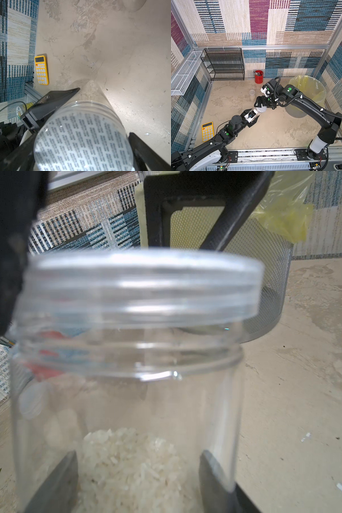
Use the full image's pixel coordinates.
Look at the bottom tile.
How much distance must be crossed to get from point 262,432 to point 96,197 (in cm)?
69.8

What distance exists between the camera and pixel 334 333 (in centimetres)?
35.5

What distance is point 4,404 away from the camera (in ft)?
1.326

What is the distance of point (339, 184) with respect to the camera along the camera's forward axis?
496mm

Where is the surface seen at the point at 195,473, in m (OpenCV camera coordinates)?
(0.008, 0.043, 0.071)

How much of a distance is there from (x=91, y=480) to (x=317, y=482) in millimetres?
257

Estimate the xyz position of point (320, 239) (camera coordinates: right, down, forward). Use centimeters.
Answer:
(38.3, -25.2, 56.4)

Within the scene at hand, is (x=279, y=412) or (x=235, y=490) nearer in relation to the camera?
(x=235, y=490)

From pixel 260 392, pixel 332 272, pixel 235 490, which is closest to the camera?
pixel 235 490

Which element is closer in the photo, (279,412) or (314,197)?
(279,412)

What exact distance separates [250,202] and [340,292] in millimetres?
433

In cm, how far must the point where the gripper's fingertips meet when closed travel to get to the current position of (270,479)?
20.6

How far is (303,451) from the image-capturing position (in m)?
0.247

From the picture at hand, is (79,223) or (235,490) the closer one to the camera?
(235,490)

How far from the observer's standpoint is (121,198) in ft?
2.066

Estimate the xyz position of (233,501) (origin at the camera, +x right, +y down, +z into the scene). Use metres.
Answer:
(0.020, 0.048, 0.068)

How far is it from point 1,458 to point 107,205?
0.692 meters

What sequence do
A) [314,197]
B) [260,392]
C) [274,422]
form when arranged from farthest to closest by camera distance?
[314,197] → [260,392] → [274,422]

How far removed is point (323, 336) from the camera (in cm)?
35.5

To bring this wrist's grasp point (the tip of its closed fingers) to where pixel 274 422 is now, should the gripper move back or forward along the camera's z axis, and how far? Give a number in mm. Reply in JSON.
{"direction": "forward", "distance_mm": 179}

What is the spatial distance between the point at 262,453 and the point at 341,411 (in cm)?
10.9

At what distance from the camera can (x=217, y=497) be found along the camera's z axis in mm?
77

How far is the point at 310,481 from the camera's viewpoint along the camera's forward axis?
0.228m

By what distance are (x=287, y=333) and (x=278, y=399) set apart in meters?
0.132

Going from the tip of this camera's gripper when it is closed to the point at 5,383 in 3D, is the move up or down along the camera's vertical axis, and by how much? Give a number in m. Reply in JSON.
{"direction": "down", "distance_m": 0.062}

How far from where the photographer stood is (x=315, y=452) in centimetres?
24.5

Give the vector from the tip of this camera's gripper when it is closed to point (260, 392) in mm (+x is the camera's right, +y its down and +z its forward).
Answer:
(143, 21, 213)
